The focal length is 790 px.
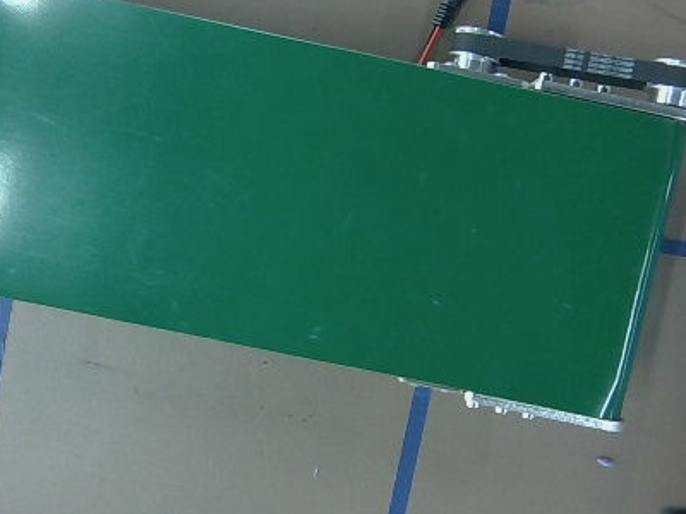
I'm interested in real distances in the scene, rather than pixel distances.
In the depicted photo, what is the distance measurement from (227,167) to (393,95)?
0.086 metres

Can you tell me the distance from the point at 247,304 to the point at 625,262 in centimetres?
18.4

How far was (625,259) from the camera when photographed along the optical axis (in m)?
0.383

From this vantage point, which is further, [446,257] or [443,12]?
[443,12]

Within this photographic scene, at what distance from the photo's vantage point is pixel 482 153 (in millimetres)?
376

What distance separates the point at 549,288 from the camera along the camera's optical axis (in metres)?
0.384

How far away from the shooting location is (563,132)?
0.375 meters

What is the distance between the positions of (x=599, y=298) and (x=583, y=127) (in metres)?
0.083

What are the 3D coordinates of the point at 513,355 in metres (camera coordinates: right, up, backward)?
(0.083, -0.048, -0.388)

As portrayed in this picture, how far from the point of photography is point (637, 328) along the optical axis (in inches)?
15.29

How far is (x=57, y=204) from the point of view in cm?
38.0

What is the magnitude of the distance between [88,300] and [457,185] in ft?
0.610

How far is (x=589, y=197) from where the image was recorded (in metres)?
0.379

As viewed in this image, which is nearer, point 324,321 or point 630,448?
point 324,321

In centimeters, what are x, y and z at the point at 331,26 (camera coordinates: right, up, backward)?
(-0.6, 12.8, -43.6)

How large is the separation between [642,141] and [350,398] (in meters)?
0.213

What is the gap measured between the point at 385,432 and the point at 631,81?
9.27 inches

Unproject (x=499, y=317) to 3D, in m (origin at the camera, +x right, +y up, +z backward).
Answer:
(0.076, -0.030, -0.386)

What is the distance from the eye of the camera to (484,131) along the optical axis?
0.375 metres

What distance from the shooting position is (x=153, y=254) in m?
0.382
